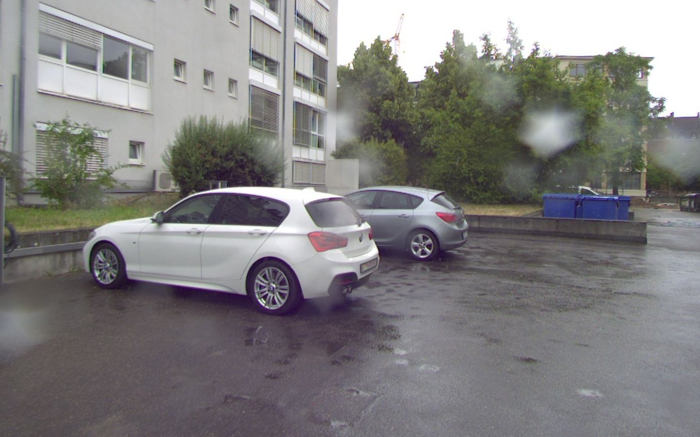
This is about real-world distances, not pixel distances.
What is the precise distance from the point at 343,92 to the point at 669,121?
31735 mm

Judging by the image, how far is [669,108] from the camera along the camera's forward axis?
47.3 metres

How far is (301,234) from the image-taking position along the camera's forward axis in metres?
5.76

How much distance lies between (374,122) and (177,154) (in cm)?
2659

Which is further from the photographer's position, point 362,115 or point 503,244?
point 362,115

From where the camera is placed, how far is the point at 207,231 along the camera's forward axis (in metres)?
6.17

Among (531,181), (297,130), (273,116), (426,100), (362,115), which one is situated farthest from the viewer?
(426,100)

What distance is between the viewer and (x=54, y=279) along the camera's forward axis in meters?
7.37

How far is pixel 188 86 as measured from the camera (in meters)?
18.4

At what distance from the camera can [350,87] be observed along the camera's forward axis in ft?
133

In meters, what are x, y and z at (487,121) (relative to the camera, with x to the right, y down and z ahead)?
(6.86, -4.65, 24.73)

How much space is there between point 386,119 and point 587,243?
27924 mm

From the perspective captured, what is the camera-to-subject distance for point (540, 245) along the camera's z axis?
521 inches

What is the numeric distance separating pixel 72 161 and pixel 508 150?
17.8 metres

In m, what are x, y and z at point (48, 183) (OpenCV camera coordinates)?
(-7.10, -0.78, 11.59)

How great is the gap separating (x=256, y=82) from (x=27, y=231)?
54.0ft

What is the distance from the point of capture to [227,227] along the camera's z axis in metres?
6.10

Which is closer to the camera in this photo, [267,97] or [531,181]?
[531,181]

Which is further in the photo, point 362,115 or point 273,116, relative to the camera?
point 362,115

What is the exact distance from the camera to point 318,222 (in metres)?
5.81

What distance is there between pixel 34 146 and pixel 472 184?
17499mm

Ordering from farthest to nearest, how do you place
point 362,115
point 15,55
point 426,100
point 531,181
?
1. point 426,100
2. point 362,115
3. point 531,181
4. point 15,55

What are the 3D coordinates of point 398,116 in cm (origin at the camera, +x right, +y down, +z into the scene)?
(381, -773, 3884)
